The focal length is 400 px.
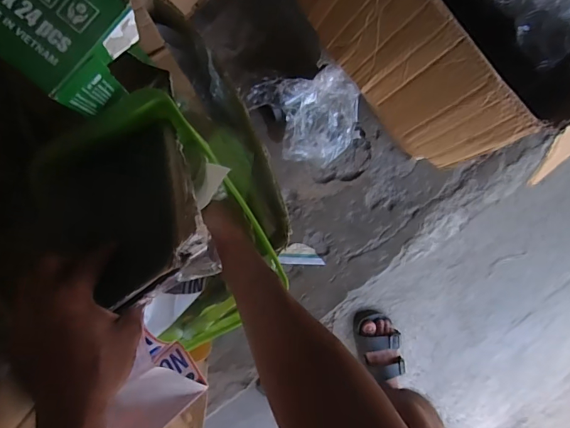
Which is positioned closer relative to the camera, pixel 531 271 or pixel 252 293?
pixel 252 293

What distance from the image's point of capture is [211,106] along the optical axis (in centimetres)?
65.4

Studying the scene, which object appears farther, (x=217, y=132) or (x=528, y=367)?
(x=528, y=367)

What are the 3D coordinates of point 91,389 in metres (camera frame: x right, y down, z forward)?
(-0.140, 0.126, 0.282)

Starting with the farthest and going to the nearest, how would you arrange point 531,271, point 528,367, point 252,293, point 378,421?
point 528,367 > point 531,271 > point 252,293 > point 378,421

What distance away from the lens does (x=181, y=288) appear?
1.523 ft

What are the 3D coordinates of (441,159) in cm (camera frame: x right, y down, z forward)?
(25.8, -9.1, 66.7)

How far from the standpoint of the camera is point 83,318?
0.955ft

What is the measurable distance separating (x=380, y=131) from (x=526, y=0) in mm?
373

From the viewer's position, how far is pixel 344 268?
3.039 ft

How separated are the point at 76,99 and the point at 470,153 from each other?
55.5 centimetres

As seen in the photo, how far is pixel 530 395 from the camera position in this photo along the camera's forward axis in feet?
4.562

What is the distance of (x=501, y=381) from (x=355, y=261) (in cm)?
73.6

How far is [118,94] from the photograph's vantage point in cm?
49.1

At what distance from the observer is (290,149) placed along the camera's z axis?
2.743 ft

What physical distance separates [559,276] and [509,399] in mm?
478

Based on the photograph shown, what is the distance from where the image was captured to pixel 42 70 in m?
0.346

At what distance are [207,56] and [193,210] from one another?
0.356 metres

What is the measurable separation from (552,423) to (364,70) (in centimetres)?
148.4

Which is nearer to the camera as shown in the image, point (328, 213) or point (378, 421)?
point (378, 421)

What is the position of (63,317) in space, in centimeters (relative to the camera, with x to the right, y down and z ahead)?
(-16.5, 7.6, 28.8)

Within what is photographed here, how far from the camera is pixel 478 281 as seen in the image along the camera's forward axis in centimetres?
106.9

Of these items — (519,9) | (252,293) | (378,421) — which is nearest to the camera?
(378,421)
